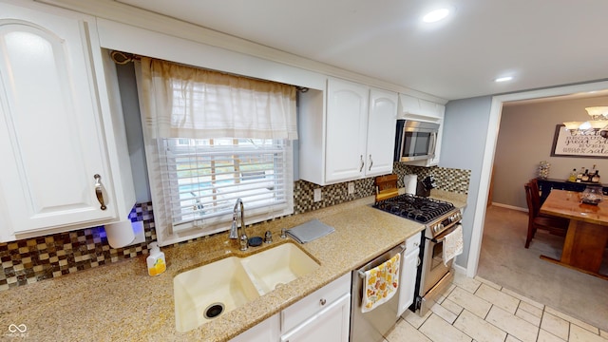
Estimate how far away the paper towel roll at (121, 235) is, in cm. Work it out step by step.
Endpoints: (106, 237), (133, 230)
True size: about 14.0 cm
Apparent size = sqrt((133 - 106)^2 + (237 - 230)^2) = 28 px
Focal length: about 200 px
Depth = focal length * true size / apparent size = 200 * 14.0 / 28 = 100.0 cm
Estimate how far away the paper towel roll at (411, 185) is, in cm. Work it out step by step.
Endpoints: (410, 174), (410, 194)
True size: about 25.7 cm
Apparent size = 194 - 174 = 20 px
Depth = focal length * true size / apparent size = 200 * 25.7 / 20 = 257.0 cm
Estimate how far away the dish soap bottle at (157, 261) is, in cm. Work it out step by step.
Endpoints: (153, 241), (158, 275)
True size: about 17.8 cm
Apparent size = sqrt((158 - 153)^2 + (275 - 241)^2) = 34 px
Depth = focal length * true size / apparent size = 200 * 17.8 / 34 = 104.7 cm
